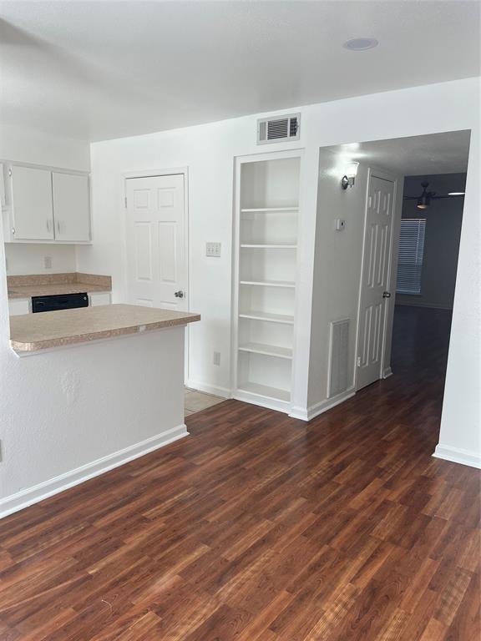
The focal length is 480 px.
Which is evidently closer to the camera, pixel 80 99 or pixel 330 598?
pixel 330 598

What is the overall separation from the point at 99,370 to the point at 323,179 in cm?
221

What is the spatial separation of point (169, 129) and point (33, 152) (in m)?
1.44

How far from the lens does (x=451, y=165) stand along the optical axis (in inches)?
170

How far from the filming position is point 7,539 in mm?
2324

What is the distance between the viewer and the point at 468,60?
103 inches

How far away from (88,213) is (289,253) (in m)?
2.41

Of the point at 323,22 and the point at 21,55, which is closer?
the point at 323,22

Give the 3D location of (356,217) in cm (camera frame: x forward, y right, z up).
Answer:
(427, 104, 92)

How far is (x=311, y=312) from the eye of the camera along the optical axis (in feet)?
12.6

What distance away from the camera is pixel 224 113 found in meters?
3.82

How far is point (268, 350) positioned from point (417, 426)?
1374mm

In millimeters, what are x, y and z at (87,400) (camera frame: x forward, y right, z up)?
(2854, -915, -476)

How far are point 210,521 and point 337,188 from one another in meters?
2.74

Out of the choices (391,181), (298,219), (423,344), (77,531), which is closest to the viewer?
(77,531)

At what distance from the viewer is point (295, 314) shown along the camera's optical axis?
392 centimetres

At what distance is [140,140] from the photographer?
4.71 m

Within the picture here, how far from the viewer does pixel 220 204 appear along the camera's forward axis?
13.9 ft

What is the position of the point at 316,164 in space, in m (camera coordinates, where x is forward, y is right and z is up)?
(3.61, 0.57, 1.18)

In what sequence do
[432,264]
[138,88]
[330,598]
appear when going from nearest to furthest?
[330,598], [138,88], [432,264]

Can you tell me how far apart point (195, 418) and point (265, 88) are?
2526 millimetres

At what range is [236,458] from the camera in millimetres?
3242

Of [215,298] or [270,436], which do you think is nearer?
[270,436]
